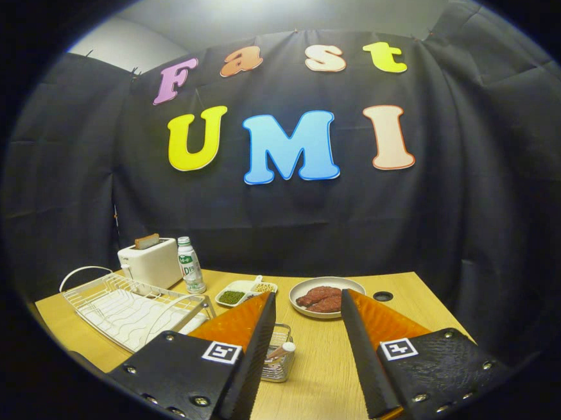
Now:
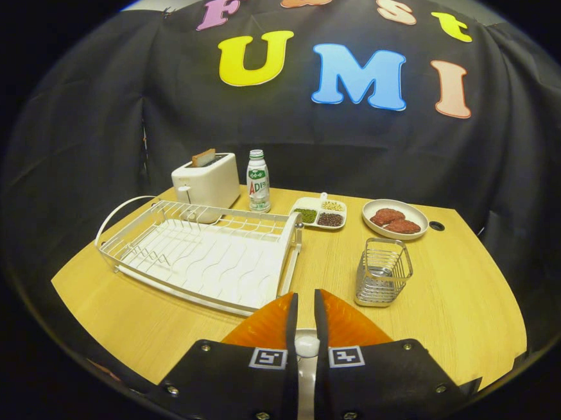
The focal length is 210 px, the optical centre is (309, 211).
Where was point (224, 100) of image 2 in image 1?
[174, 185]
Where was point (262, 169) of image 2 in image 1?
[189, 255]
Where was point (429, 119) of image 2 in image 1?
[368, 179]
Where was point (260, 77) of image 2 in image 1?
[200, 161]
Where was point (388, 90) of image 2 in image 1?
[319, 157]
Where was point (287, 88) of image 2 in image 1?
[224, 170]
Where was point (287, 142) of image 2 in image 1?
[227, 227]
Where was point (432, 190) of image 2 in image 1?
[386, 257]
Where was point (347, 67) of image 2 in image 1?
[275, 139]
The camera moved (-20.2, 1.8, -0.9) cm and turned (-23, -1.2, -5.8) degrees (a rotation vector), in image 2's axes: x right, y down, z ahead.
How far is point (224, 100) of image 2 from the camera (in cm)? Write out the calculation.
Match in image 1: (174, 185)
Lens distortion: too large to triangulate
Estimated depth: about 65.4 cm
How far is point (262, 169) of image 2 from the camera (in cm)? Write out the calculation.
Match in image 1: (189, 255)
Lens distortion: too large to triangulate
Estimated depth: about 52.1 cm
